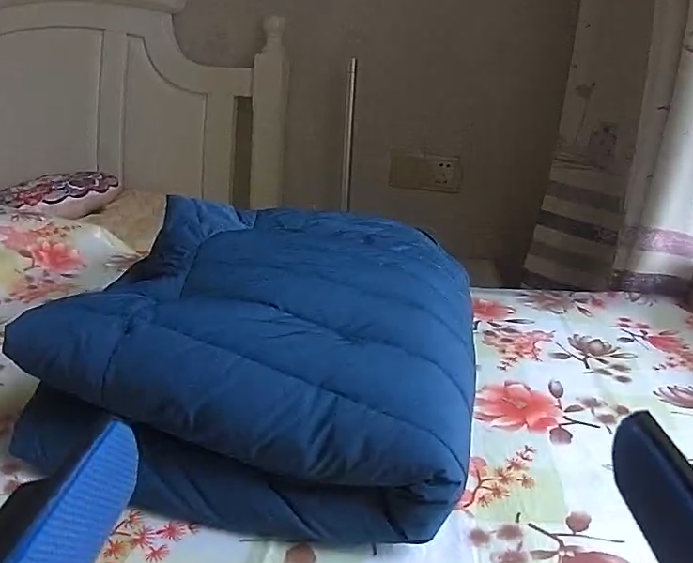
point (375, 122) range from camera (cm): 137.5
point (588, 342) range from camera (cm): 59.2
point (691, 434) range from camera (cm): 40.9
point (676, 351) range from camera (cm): 55.7
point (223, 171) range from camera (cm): 143.8
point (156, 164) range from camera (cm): 146.4
